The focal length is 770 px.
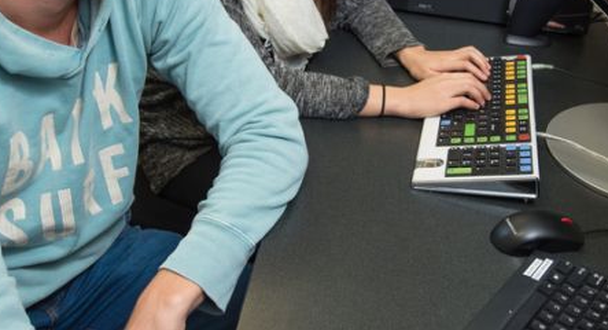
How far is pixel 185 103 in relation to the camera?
4.29 feet

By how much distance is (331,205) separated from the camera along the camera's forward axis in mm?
986

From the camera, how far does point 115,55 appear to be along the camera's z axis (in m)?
1.08

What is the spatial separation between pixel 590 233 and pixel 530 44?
63 centimetres

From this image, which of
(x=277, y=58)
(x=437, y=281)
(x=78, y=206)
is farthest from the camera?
(x=277, y=58)

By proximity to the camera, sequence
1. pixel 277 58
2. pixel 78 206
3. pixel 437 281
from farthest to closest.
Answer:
pixel 277 58, pixel 78 206, pixel 437 281

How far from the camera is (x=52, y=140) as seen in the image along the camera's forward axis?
100cm

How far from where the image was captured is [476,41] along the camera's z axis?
1.49m

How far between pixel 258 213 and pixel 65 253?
0.29 metres

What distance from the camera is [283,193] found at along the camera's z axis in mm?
991

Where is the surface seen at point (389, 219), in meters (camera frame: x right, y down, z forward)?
(0.11, 0.07, 0.95)

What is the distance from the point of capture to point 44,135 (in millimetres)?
989

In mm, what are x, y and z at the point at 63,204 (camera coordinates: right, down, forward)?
(-312, 48, 1049)

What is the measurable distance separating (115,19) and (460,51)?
585 mm

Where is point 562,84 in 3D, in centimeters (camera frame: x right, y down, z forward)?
(45, -14, 131)

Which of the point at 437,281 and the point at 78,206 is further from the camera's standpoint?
the point at 78,206

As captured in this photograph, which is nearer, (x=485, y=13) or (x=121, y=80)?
(x=121, y=80)

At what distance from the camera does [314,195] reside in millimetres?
1012

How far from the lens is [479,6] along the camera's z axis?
1553 millimetres

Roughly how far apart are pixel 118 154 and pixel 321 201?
0.31m

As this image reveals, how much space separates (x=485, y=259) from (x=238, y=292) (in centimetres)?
40

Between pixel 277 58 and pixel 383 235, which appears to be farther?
pixel 277 58

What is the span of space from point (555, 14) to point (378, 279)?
862mm
